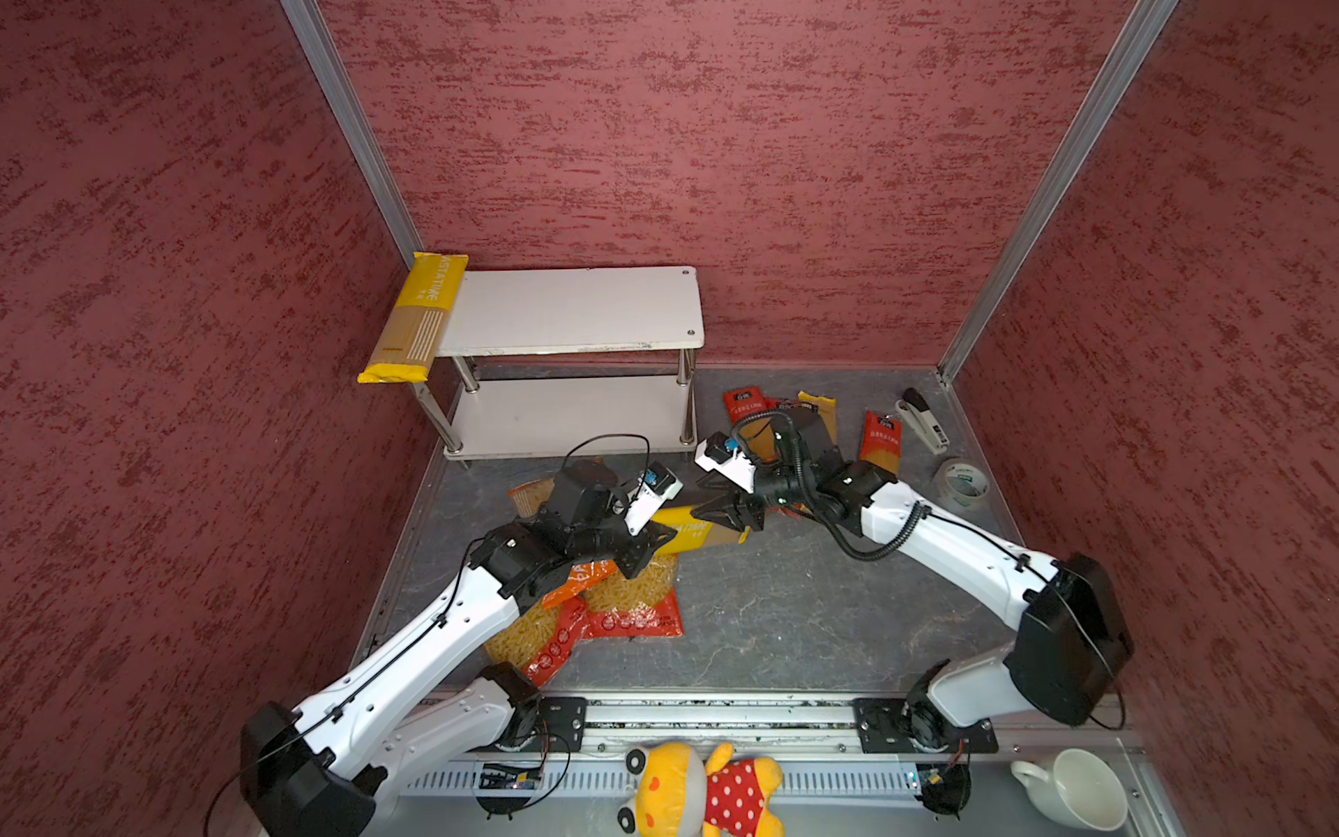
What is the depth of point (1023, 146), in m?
0.87
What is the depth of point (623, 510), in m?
0.67
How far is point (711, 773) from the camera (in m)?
0.67
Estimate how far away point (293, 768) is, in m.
0.43
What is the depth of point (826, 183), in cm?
90.6
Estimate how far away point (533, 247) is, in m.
1.01
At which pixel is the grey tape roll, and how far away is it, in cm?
(962, 484), 103.0 cm
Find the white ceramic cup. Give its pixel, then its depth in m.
(1076, 782), 0.707 m
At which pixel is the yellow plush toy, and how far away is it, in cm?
(681, 790), 64.0 cm
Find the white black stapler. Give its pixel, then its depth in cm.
(910, 404), 111.7 cm
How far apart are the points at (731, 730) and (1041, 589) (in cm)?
51.5
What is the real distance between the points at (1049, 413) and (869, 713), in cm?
62.4
